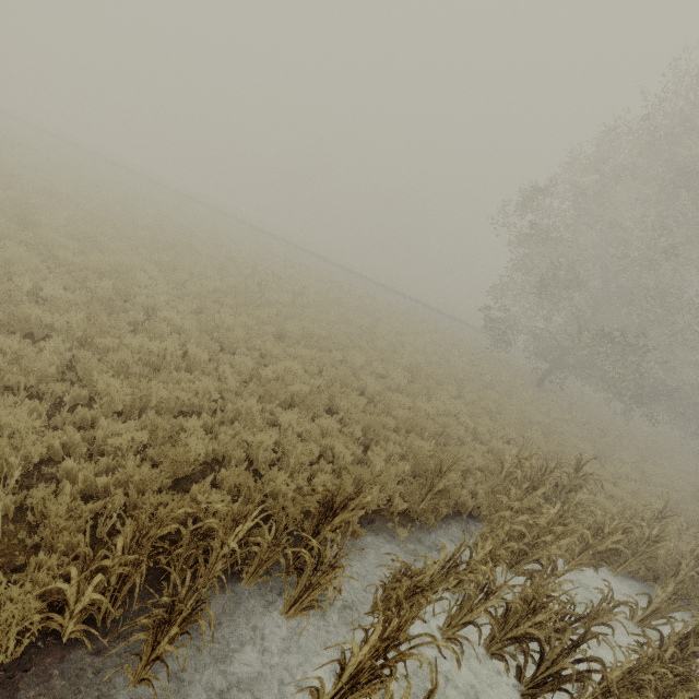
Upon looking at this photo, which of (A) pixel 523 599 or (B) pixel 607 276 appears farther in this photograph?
(B) pixel 607 276

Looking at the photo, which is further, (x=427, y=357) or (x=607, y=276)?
(x=607, y=276)

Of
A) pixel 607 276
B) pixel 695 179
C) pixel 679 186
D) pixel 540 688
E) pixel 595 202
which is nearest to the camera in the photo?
pixel 540 688

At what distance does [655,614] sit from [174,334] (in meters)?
11.7

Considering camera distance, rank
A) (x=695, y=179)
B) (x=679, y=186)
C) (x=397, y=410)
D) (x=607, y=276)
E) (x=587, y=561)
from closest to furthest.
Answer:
1. (x=587, y=561)
2. (x=397, y=410)
3. (x=695, y=179)
4. (x=679, y=186)
5. (x=607, y=276)

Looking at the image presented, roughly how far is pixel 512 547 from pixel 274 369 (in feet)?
21.6

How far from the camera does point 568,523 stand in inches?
252

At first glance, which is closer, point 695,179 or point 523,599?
point 523,599

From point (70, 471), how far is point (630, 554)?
10.4 metres

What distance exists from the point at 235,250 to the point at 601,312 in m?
22.0

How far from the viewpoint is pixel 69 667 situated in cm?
314

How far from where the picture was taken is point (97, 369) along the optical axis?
6.20 m

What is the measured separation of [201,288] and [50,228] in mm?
4691

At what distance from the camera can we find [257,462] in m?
6.23

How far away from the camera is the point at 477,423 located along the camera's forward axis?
1161 cm

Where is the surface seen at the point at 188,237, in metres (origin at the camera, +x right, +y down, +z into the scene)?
(-8.84, -6.14, 19.17)

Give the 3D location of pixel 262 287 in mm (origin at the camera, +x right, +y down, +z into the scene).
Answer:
(-3948, -2806, 15891)

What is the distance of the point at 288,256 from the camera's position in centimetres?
2984

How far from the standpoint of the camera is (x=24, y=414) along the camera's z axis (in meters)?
4.77

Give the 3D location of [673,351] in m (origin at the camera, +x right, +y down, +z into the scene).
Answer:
(18.13, 0.09, 19.56)

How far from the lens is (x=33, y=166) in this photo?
18.0 m
